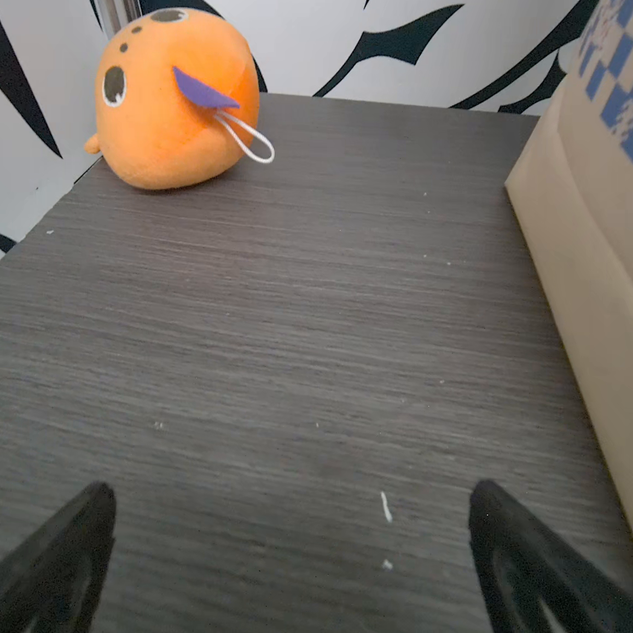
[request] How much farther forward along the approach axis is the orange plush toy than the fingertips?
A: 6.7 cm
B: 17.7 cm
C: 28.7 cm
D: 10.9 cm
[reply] B: 17.7 cm
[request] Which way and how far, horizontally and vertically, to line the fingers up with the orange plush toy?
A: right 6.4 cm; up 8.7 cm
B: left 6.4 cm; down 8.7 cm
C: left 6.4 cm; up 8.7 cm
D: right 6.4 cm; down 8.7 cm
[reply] C: left 6.4 cm; up 8.7 cm
